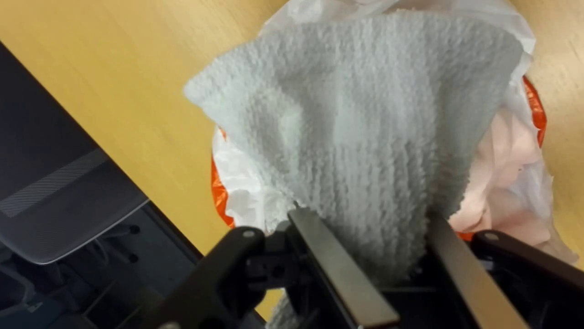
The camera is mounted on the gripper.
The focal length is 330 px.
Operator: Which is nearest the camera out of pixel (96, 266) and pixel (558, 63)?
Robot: pixel (558, 63)
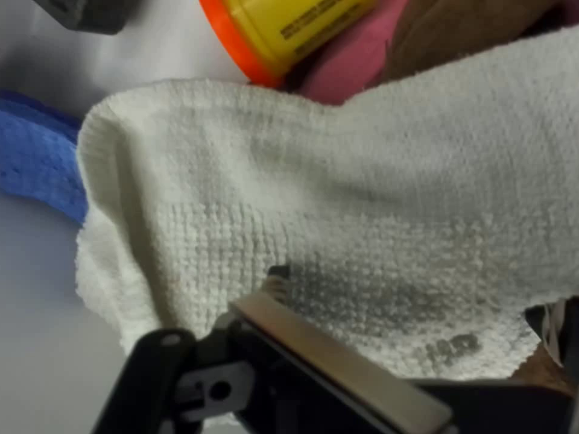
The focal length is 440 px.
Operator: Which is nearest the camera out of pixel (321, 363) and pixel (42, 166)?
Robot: pixel (321, 363)
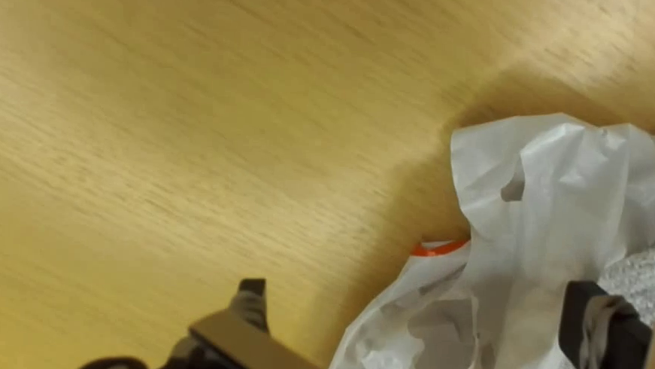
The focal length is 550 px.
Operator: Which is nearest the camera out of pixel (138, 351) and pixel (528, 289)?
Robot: pixel (528, 289)
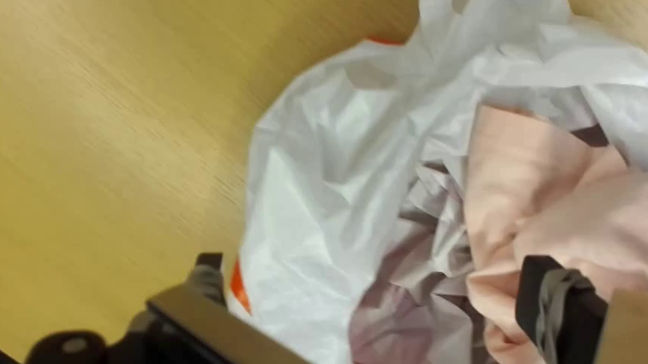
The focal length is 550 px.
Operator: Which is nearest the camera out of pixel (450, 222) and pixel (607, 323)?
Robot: pixel (607, 323)
